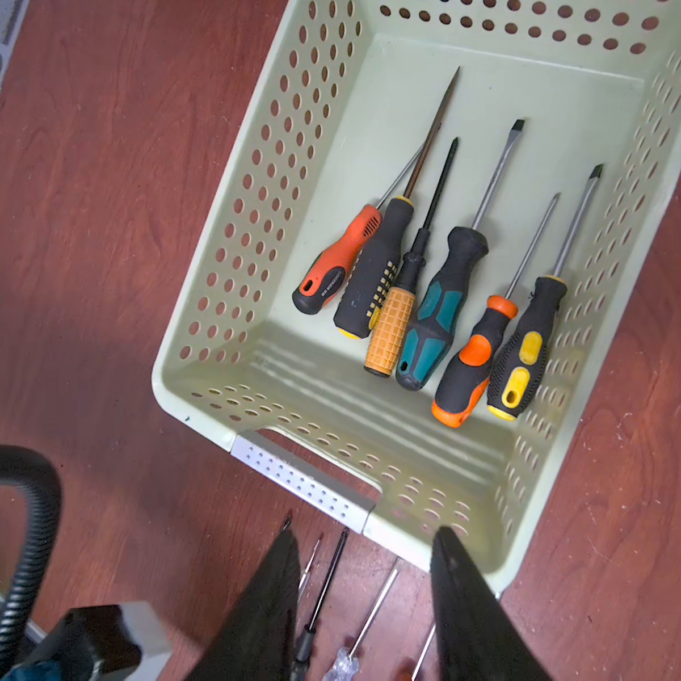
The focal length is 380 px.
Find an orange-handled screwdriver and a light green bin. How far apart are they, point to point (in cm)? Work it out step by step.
Orange-handled screwdriver: pixel (463, 381), depth ~ 22.8 cm
Light green bin: pixel (600, 69), depth ~ 24.3 cm
Offset across the image ~ 20.5 cm
Depth offset = 24.3 - 22.8 = 1.5 cm
Distance = sqrt(offset across the image**2 + depth offset**2) = sqrt(20.5**2 + 1.5**2) = 20.6 cm
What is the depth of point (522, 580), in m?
0.232
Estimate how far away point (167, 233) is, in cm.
33.2
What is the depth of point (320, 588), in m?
0.265
